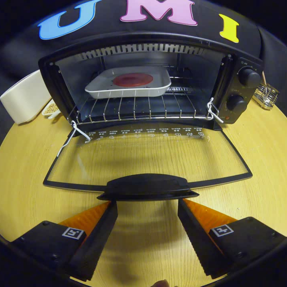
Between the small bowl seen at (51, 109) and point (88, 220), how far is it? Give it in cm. ~37.6 centimetres.
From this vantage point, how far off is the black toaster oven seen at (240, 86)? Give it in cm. ~15.2 centimetres.
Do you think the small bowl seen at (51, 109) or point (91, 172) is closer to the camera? Point (91, 172).
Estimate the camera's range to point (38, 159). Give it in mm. ~218 millimetres.
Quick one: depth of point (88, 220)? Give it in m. ~0.090 metres.
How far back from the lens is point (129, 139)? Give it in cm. ~23.4 centimetres.
